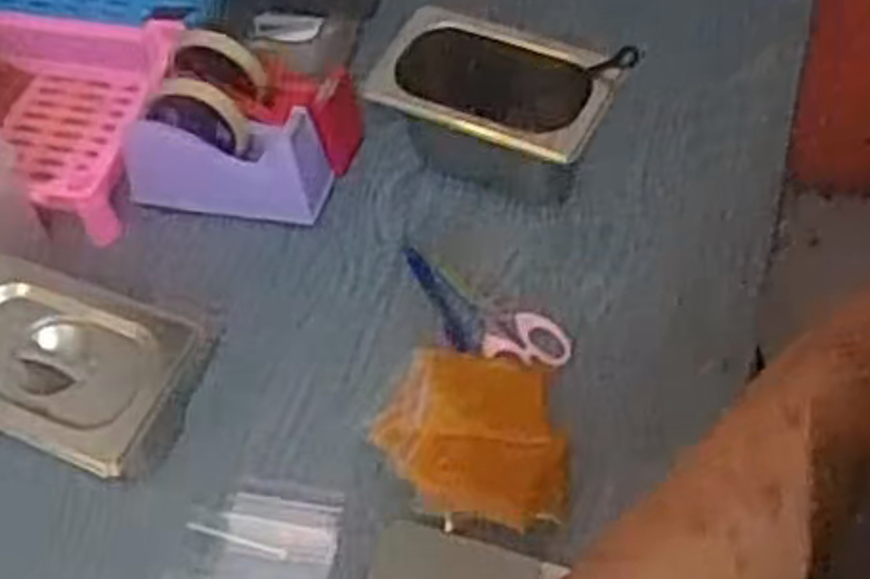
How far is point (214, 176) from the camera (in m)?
0.927
